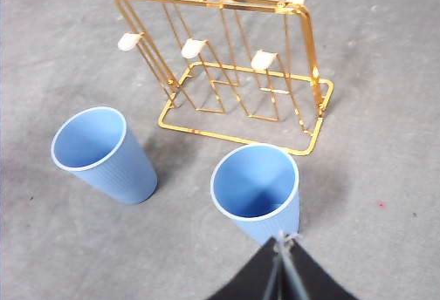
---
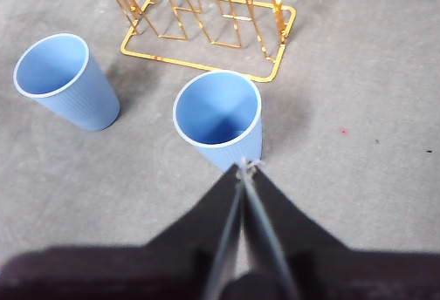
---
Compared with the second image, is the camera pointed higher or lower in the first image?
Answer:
Higher.
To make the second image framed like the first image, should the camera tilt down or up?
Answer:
Up.
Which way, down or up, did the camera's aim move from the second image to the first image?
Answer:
Up.
